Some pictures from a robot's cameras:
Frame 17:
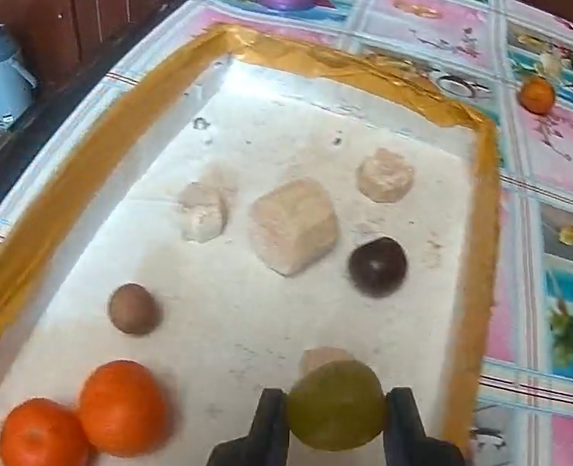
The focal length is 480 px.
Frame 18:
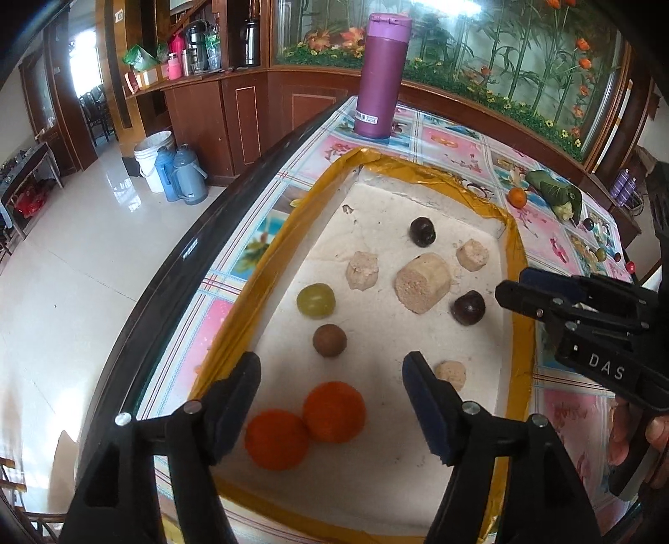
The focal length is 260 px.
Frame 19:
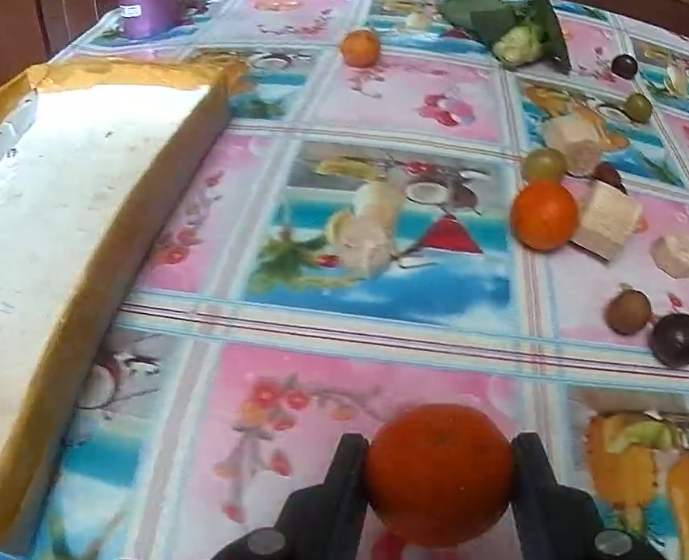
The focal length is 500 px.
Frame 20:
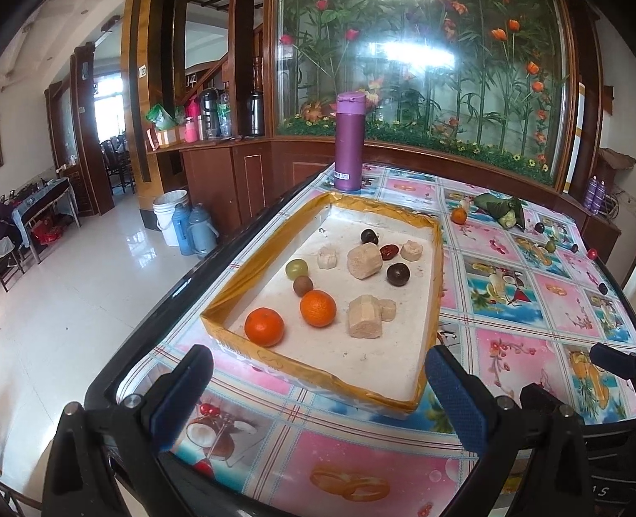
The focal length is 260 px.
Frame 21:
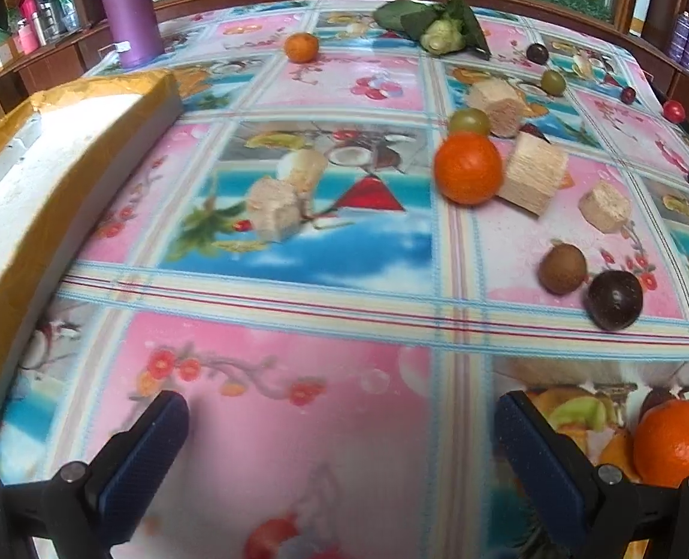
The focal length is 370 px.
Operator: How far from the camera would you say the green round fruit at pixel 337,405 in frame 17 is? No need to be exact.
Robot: Estimated at 0.10 metres.
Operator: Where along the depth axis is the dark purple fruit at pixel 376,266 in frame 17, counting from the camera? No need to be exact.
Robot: 0.21 metres, roughly.
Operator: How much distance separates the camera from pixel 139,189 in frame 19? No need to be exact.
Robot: 0.21 metres or so.
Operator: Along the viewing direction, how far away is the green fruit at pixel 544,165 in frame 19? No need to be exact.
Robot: It's 0.26 metres away.
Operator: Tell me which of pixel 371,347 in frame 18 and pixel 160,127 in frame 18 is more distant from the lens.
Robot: Pixel 160,127 in frame 18 is further away.
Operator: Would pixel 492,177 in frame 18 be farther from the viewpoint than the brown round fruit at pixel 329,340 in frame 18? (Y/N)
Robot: Y.
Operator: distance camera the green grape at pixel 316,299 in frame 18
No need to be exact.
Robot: The green grape at pixel 316,299 in frame 18 sits about 0.16 metres away.
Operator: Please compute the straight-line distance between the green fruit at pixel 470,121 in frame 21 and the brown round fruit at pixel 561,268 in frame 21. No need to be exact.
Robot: Looks like 0.11 metres.
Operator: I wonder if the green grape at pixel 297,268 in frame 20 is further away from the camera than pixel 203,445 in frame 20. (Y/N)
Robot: Y.
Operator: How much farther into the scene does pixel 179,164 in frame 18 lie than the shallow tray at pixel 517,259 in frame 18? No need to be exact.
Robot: Approximately 0.91 metres.
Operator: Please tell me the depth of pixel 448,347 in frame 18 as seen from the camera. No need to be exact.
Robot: I'd say 0.17 metres.
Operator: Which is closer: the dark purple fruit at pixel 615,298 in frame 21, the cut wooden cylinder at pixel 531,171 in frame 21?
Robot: The dark purple fruit is closer.
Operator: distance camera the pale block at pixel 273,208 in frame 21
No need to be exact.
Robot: Estimated at 0.15 metres.
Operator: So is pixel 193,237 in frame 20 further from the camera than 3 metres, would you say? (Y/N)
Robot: N.
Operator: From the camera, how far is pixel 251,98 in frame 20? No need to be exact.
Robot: It's about 1.34 metres away.
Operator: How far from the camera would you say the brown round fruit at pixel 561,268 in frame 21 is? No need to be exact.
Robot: Depth: 0.13 metres.
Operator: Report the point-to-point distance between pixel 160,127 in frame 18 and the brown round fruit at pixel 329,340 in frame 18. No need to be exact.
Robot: Looks like 2.07 metres.
